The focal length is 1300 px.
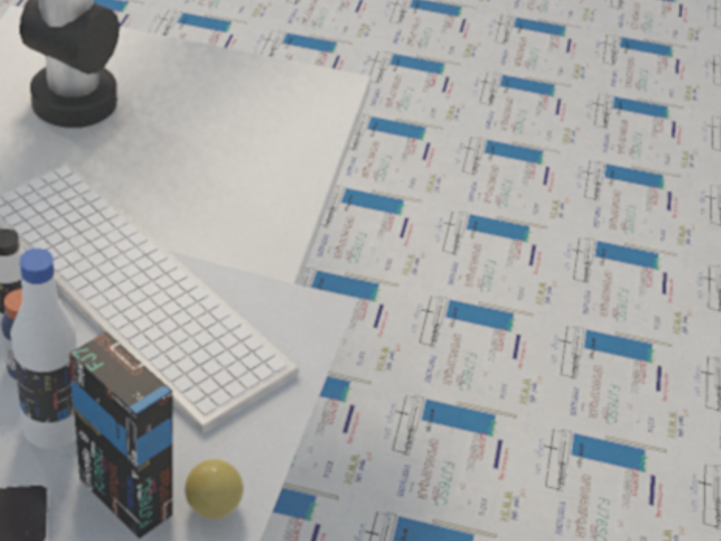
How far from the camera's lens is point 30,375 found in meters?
1.209

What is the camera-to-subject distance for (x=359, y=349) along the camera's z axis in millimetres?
2351

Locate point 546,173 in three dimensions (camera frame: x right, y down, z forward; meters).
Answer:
(0.394, -0.206, 2.776)

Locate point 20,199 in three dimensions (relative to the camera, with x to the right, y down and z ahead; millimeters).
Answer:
(-403, -84, 1521)

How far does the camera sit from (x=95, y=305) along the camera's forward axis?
1.407 m

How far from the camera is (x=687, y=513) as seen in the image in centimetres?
215.6

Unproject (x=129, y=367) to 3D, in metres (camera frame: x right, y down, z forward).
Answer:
(-0.202, 0.085, 1.128)

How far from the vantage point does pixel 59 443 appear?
128.0 cm

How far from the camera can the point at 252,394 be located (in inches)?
52.84

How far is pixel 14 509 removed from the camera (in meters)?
1.216

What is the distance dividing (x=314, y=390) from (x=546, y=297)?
3.927ft

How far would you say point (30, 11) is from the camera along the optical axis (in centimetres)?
158.5

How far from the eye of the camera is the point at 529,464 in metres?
2.198
